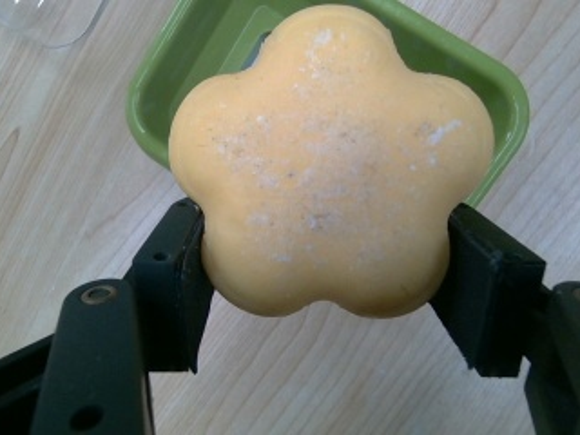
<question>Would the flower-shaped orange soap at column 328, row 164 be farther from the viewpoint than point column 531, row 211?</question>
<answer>no</answer>
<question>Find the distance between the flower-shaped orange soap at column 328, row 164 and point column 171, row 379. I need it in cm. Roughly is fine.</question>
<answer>15 centimeters</answer>
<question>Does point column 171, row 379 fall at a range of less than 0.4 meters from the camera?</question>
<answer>yes</answer>
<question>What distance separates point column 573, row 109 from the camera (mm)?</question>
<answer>163 millimeters</answer>
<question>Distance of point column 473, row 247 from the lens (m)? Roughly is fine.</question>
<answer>0.08 meters</answer>
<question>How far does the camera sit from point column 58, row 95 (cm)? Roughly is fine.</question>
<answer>18 centimeters</answer>
